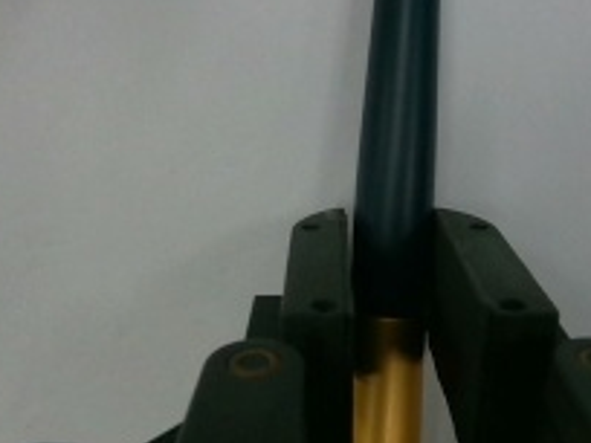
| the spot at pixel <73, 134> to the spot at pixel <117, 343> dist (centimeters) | 3.8 |
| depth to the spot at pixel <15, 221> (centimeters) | 11.5 |
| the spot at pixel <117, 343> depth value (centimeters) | 11.5 |
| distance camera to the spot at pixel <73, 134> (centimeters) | 11.3 |
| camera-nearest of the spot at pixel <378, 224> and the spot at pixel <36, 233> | spot at pixel <378, 224> |
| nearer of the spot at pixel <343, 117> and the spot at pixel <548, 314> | spot at pixel <548, 314> |
